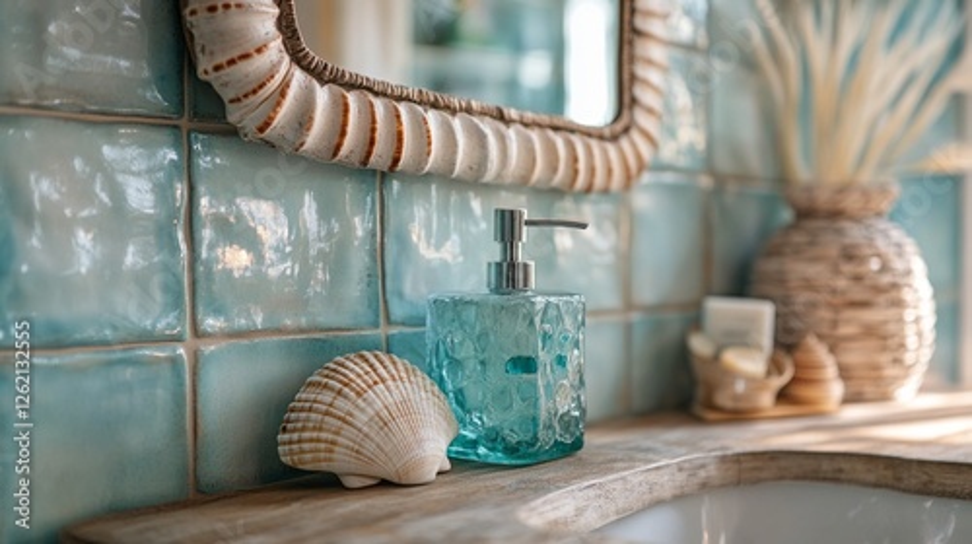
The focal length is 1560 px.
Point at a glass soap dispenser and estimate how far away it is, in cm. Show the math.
Position in the image: (512, 358)
Edge pixels: (504, 210), (516, 463)
Span in the image = sqrt((516 - 504)^2 + (463 - 210)^2) = 253 px
Physical span: about 17.0 cm
Distance from the camera = focal length * physical span / span in the image = 1560 * 17.0 / 253 = 104.8 cm
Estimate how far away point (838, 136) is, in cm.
139.8
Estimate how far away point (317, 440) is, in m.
0.969
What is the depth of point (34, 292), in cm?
92.1
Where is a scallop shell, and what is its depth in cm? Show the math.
Position in the image: (368, 422)
Edge pixels: (284, 420), (457, 426)
Span in the image = sqrt((457 - 284)^2 + (426 - 420)^2) = 173 px
Physical span: about 10.9 cm
Distance from the camera = focal length * physical span / span in the image = 1560 * 10.9 / 173 = 98.3 cm
